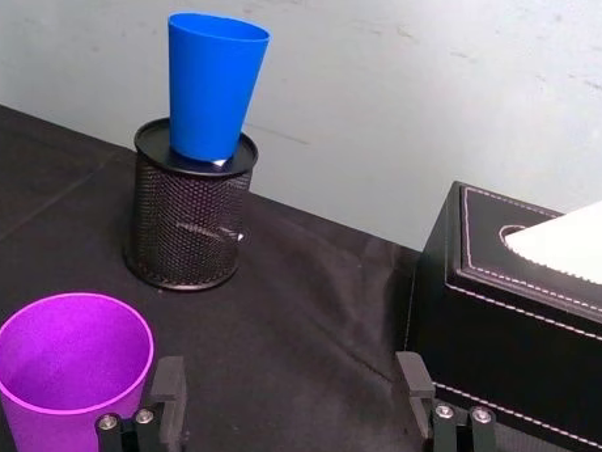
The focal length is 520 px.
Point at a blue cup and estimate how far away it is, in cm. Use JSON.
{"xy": [215, 87], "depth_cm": 30.6}
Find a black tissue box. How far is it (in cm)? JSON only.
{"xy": [541, 324], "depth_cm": 27.7}
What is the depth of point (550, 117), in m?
0.624
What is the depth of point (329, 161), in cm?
76.0
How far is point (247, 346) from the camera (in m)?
0.334
